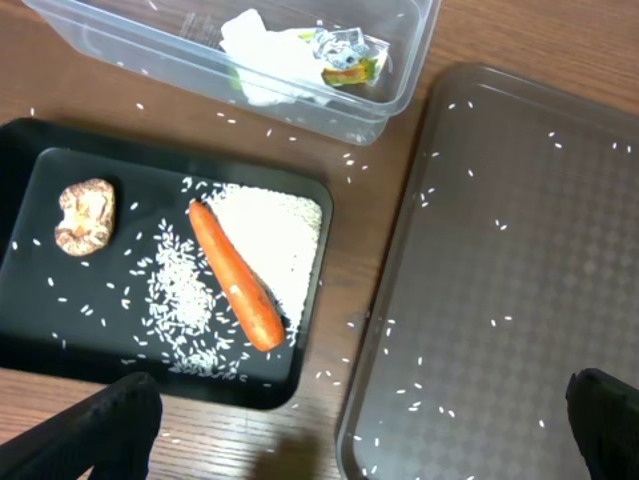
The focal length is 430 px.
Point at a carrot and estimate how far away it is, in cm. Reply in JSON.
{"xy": [250, 302], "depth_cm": 34.8}
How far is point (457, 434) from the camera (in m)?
0.374
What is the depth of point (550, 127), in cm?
43.2
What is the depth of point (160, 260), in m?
0.365
